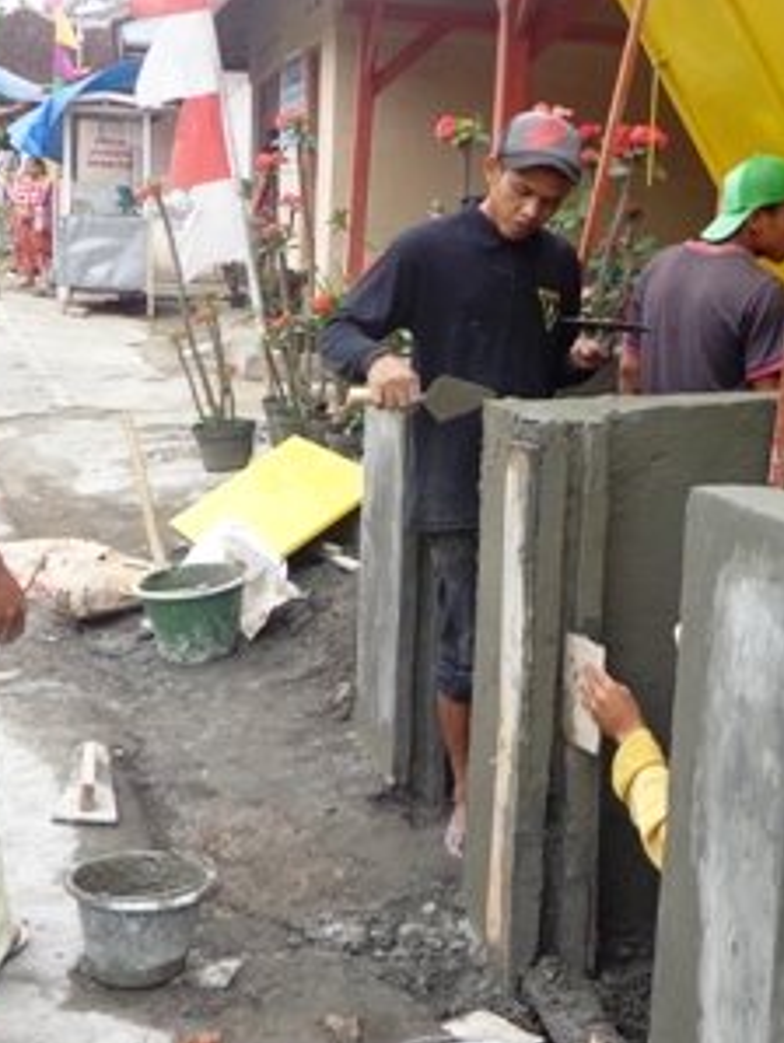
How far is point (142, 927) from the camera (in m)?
3.377
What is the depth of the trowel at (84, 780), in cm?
439.8
